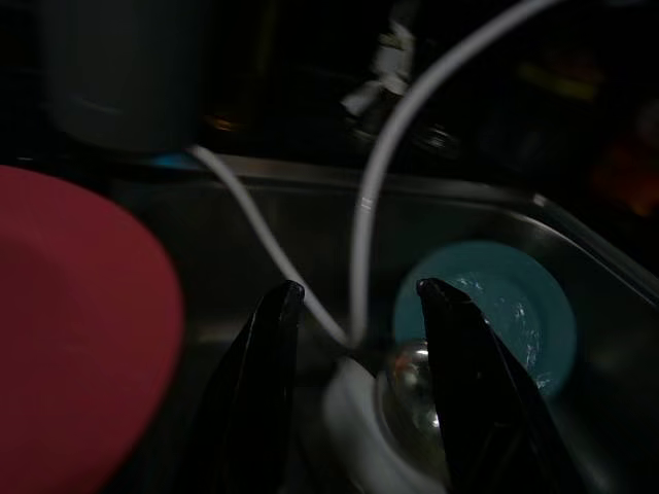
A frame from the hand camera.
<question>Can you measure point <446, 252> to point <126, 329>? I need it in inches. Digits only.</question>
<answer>16.3</answer>
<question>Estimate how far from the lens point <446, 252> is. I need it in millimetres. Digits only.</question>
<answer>512</answer>
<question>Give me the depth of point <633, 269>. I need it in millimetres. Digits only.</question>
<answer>450</answer>
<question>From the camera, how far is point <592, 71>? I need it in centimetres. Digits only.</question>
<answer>49.4</answer>
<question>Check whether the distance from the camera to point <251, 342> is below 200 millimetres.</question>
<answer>Yes</answer>
